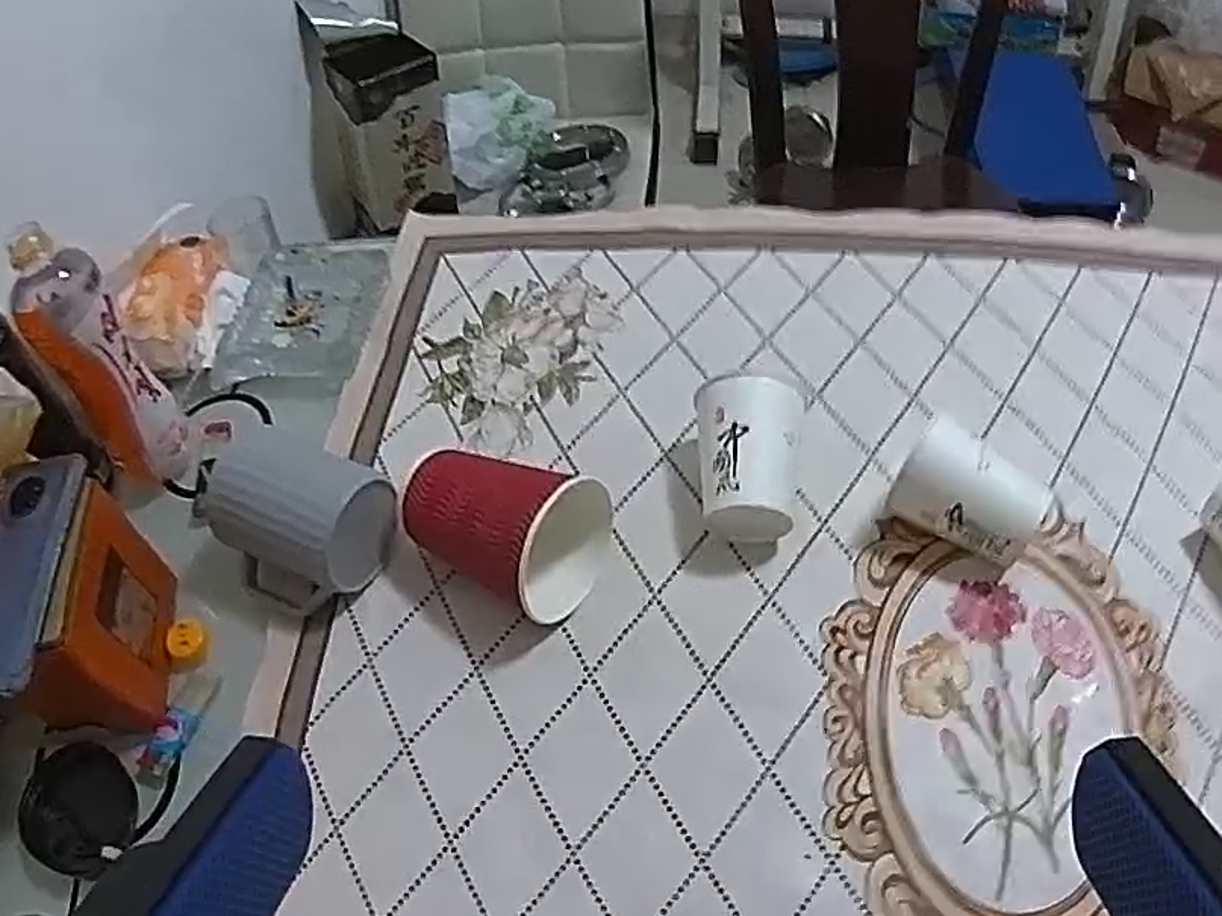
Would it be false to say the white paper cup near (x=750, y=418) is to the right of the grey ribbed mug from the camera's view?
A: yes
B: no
B
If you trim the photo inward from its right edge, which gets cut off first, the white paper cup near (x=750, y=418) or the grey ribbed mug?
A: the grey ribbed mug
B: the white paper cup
B
